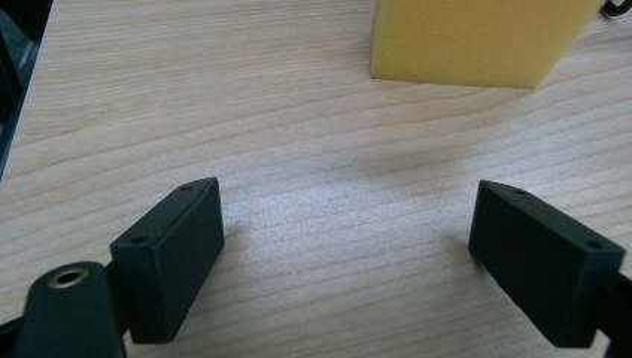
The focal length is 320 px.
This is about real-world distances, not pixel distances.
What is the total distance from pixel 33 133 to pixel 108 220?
0.053 m

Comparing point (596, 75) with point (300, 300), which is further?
point (596, 75)

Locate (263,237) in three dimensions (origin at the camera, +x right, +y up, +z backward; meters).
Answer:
(-0.017, -0.019, -0.105)

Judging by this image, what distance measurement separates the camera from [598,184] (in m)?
0.114

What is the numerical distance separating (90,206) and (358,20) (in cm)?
13.8

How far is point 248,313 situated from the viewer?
9.4 cm

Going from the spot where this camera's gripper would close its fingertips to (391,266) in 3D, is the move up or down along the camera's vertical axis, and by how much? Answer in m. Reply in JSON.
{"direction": "down", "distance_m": 0.020}

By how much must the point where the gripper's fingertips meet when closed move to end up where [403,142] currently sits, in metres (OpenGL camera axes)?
(0.023, 0.021, -0.009)

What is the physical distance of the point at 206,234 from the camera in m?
0.080

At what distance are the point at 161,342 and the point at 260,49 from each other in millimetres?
122

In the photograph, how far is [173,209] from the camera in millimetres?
71

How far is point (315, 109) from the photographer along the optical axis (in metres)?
0.130

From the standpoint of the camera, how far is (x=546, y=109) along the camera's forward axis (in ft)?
0.429

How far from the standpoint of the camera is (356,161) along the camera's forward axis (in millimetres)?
118

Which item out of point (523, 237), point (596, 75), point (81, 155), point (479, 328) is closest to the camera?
point (523, 237)

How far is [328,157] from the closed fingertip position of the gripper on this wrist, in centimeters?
1.7

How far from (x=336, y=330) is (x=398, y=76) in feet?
0.332

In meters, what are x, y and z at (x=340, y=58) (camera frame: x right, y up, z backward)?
(0.011, 0.053, -0.143)

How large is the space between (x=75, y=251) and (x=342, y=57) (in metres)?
0.124

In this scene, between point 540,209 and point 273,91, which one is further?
point 273,91

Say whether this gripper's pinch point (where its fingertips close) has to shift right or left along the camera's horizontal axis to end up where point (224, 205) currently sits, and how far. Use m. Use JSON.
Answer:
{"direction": "left", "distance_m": 0.041}

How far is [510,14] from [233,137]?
0.351 feet

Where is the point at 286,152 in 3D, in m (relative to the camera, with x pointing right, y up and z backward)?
(-0.011, 0.010, -0.120)

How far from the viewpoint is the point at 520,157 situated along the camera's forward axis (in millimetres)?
120

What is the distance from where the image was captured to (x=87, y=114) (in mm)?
128

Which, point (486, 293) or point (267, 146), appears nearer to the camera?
point (486, 293)

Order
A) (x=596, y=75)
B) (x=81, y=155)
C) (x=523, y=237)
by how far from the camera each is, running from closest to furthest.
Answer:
(x=523, y=237), (x=81, y=155), (x=596, y=75)
